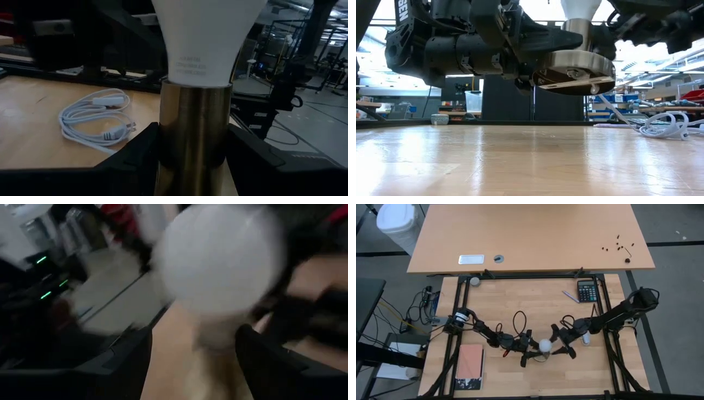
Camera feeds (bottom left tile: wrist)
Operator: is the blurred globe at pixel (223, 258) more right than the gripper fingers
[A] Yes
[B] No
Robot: A
